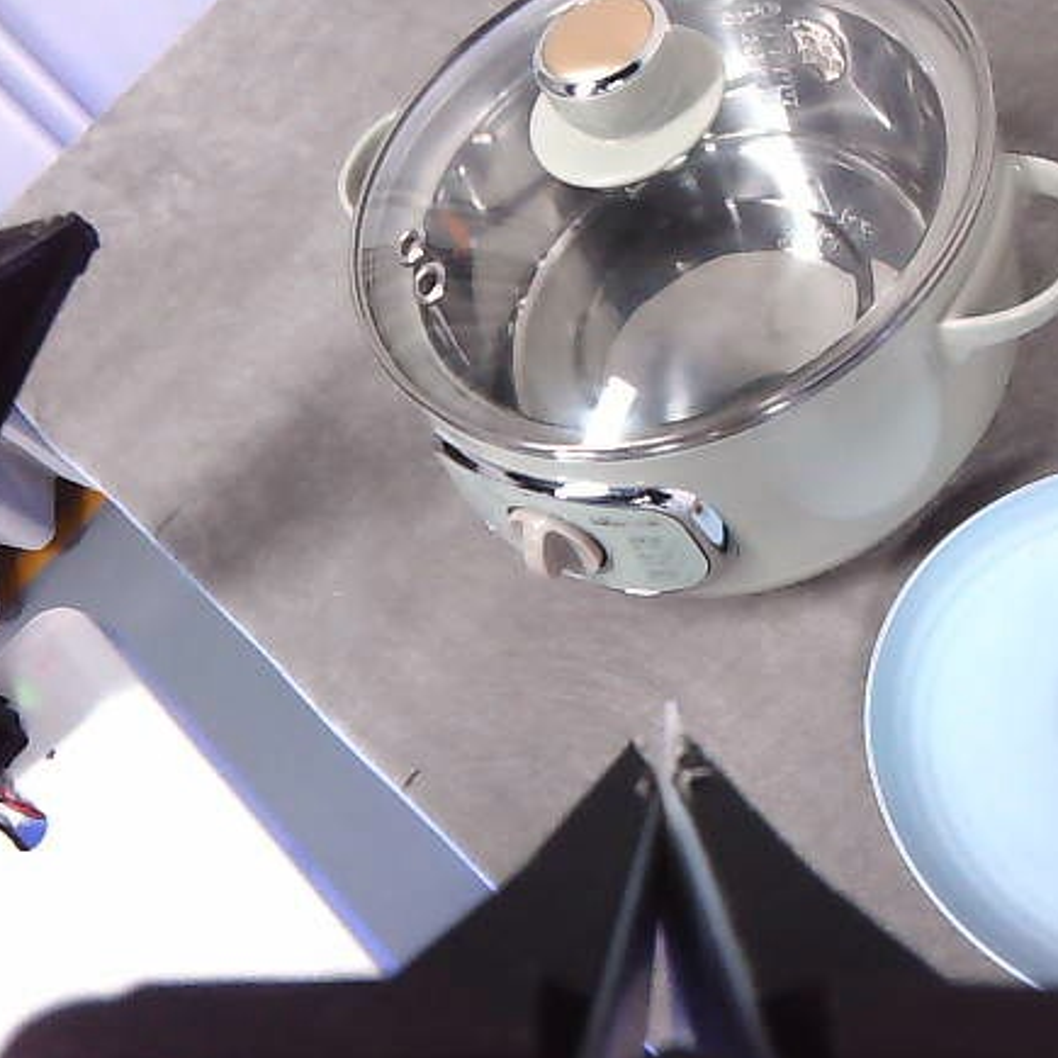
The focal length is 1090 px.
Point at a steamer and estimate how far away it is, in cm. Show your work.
Pixel: (888, 439)
Edges: (439, 452), (989, 67)
Apparent size = √((989 - 439)² + (452 - 67)²) = 671 px
Real size ≈ 23.5 cm
Depth = focal length × real size / apparent size = 1090 × 23.5 / 671 = 38.2 cm
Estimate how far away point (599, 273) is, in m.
0.506
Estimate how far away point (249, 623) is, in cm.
54.0
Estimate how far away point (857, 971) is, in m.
0.081
